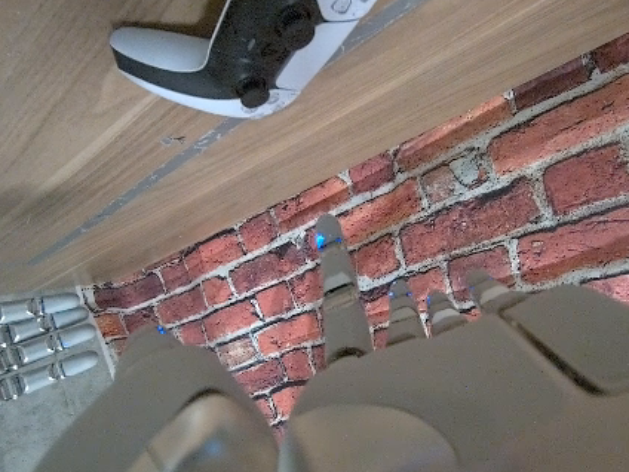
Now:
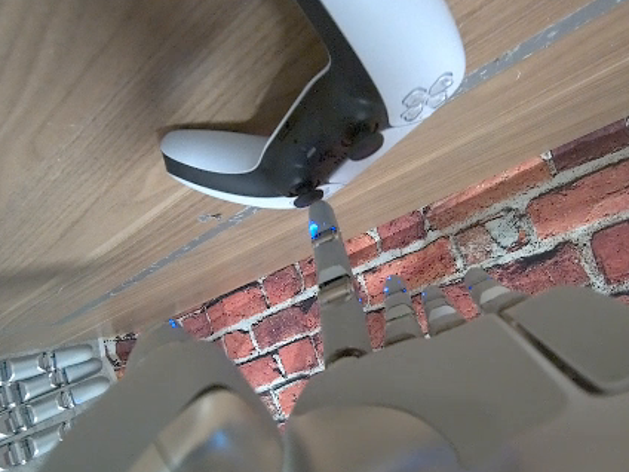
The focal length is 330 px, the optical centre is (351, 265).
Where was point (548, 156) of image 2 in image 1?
[510, 96]
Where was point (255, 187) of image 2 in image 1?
[205, 87]
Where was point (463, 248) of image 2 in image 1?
[429, 188]
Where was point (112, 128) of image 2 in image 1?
[59, 20]
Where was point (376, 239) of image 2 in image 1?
[348, 183]
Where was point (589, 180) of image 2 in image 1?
[545, 117]
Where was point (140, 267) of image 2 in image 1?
[108, 199]
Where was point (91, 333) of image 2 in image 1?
[67, 278]
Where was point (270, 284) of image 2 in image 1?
[246, 230]
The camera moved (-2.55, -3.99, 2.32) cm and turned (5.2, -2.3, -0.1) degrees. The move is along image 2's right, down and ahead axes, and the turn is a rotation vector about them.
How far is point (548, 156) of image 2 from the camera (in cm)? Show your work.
In image 1: (510, 96)
Lens distortion: small, but non-square pixels can throw off triangulation
Depth: about 45.0 cm
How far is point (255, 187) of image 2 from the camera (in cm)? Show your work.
In image 1: (205, 87)
Lens distortion: small, but non-square pixels can throw off triangulation
Depth: about 19.0 cm
